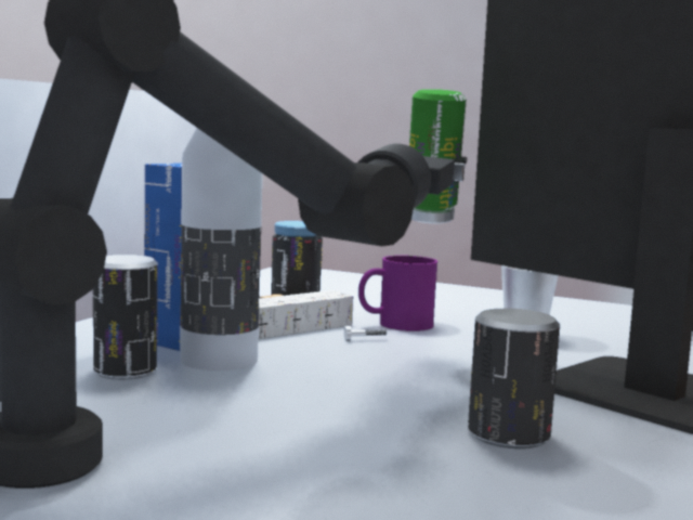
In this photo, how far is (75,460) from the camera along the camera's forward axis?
622mm

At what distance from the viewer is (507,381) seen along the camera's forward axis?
0.715 m

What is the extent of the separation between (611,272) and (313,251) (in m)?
0.435

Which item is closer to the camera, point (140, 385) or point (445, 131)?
point (140, 385)

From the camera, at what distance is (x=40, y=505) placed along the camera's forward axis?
586 mm

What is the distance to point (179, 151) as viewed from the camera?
4.893 feet

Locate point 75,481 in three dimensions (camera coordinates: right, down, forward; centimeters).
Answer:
(-20.2, 16.5, 62.6)

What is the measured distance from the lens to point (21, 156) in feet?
3.787

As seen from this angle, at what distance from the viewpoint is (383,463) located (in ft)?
2.245

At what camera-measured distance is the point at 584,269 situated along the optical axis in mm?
936

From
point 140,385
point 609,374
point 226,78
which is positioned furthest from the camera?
point 609,374

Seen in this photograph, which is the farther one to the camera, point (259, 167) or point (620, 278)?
point (620, 278)

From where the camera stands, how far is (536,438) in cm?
72.6

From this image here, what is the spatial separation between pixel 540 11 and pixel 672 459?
20.12 inches

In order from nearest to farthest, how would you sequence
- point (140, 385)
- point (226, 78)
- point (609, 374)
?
point (226, 78) → point (140, 385) → point (609, 374)

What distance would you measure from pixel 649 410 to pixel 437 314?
45.9 cm

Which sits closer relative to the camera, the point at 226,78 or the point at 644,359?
the point at 226,78

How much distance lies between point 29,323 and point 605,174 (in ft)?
1.992

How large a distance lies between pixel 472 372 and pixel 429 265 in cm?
38.9

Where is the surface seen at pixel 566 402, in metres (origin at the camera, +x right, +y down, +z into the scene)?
(0.225, 0.146, 0.859)

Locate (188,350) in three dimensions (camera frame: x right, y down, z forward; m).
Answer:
(-0.173, 0.099, 0.925)

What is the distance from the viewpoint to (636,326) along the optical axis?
34.20 inches

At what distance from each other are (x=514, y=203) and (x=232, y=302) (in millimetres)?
353
